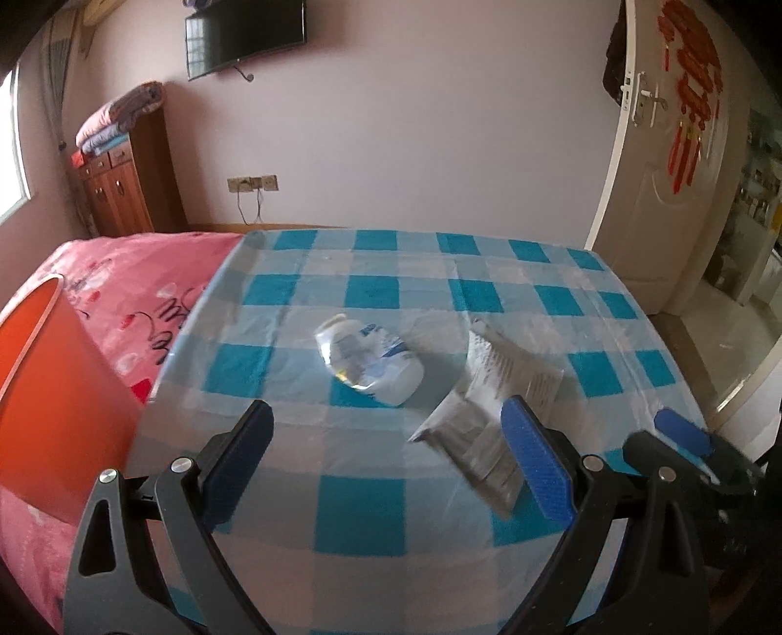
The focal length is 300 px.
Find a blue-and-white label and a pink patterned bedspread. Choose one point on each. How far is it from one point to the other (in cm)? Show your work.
Blue-and-white label: at (369, 359), depth ≈ 23.2 cm
Pink patterned bedspread: at (141, 288), depth ≈ 49.3 cm
Gap in the image plane ≈ 53.2 cm
Depth gap = 49.3 − 23.2 = 26.1 cm
Total distance = √(gap in the image plane² + depth gap²) = √(53.2² + 26.1²) = 59.3 cm
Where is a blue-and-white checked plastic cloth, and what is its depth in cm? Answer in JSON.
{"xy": [361, 508], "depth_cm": 16.4}
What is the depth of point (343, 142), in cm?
122.9
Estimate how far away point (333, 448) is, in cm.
19.5
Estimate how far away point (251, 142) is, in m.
1.268
